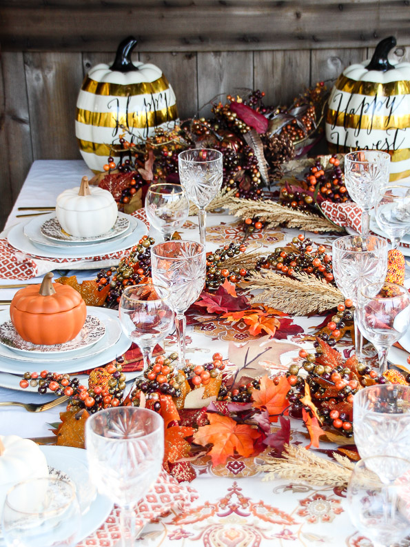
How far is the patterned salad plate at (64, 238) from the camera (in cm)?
153.2
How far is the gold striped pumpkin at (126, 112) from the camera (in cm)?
198.9
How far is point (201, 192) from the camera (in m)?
1.45
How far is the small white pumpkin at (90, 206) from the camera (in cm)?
150.1
